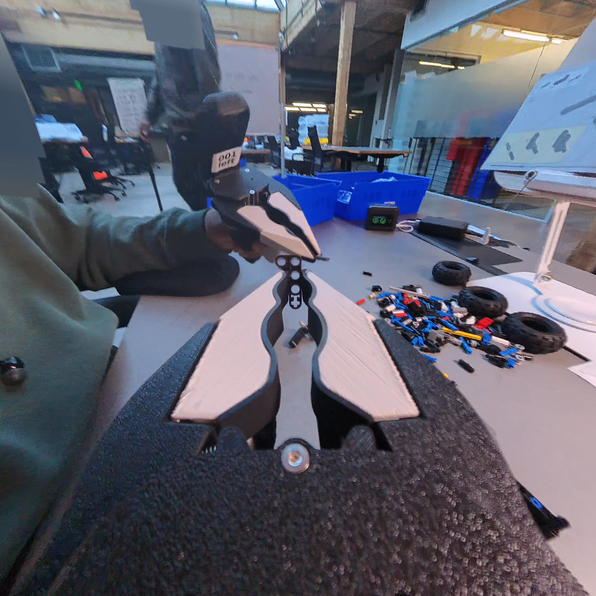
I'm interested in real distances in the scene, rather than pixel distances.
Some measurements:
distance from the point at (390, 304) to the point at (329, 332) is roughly 29.1 cm
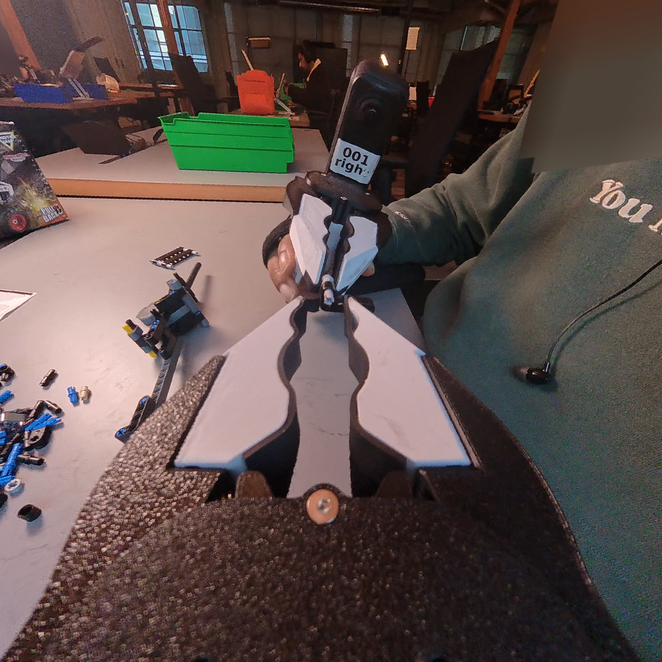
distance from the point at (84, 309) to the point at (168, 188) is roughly 40.6 cm
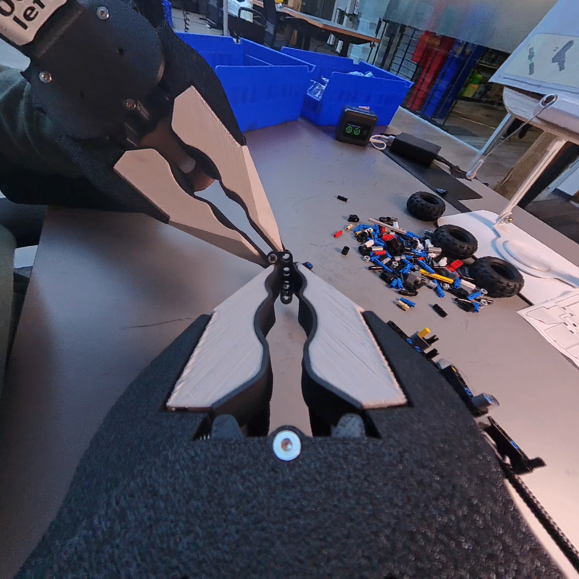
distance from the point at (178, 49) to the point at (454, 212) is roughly 45.4 cm
